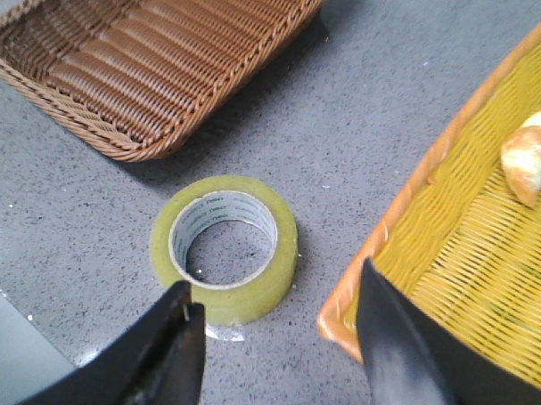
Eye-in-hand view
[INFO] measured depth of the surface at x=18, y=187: 41.2 cm.
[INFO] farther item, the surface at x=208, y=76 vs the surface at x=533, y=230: The surface at x=208, y=76.
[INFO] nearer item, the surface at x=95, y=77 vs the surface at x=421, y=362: The surface at x=421, y=362.
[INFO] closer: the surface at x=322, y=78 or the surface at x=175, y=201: The surface at x=175, y=201.
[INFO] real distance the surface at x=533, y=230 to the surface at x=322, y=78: 24.6 cm.
